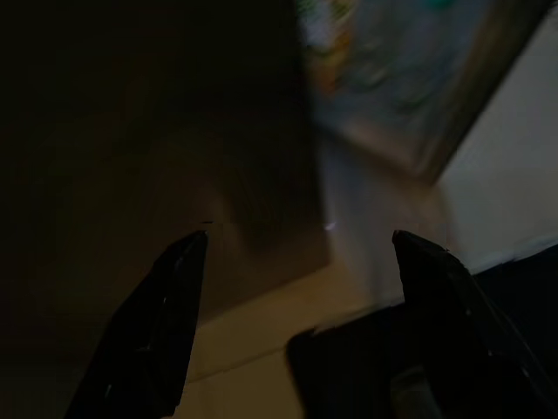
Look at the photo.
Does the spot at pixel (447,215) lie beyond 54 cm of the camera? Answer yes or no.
Yes.
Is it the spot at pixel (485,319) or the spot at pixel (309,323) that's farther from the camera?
spot at pixel (309,323)
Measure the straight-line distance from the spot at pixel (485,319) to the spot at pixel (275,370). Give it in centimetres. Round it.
75
